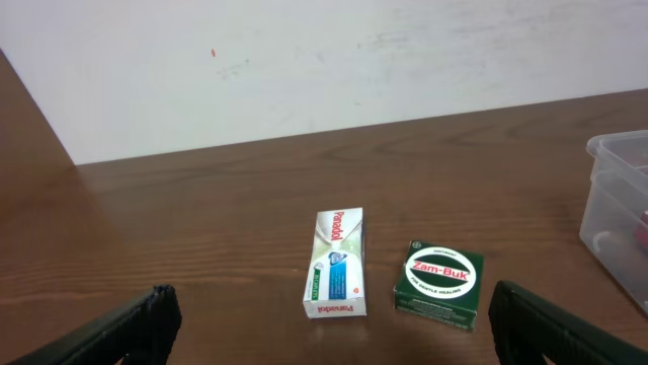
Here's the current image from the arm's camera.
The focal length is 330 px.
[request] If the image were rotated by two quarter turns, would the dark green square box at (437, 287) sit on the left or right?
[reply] left
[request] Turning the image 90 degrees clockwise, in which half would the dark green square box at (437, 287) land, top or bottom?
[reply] bottom
